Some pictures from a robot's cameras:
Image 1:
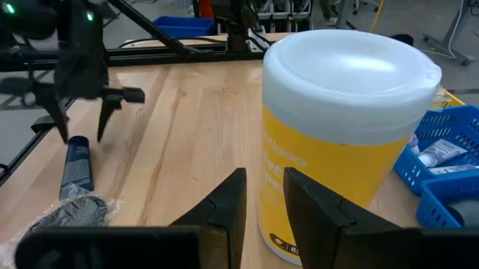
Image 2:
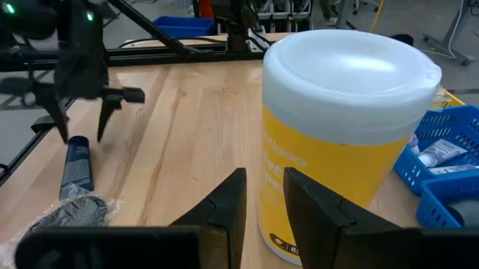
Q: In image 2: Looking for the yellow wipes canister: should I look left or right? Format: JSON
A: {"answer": "right"}
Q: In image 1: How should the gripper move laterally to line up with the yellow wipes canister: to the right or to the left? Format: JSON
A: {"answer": "right"}
